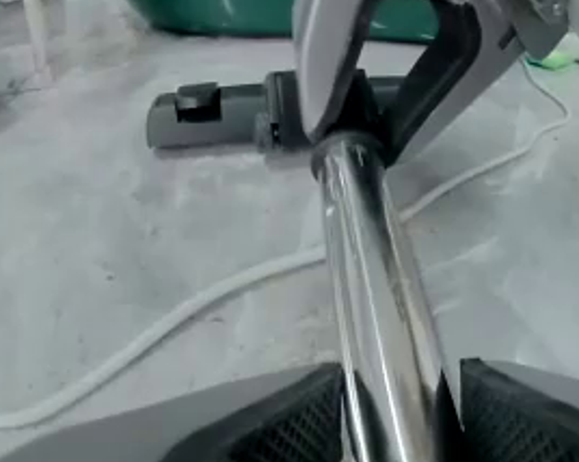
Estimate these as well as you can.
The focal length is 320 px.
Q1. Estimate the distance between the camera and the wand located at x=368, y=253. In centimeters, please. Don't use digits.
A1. twelve centimetres

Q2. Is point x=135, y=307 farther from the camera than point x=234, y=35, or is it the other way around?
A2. point x=234, y=35

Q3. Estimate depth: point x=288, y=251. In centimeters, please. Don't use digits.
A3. twenty centimetres

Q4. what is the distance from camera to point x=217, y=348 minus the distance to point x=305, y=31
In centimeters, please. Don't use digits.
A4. four centimetres

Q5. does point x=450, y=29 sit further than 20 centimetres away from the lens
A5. no

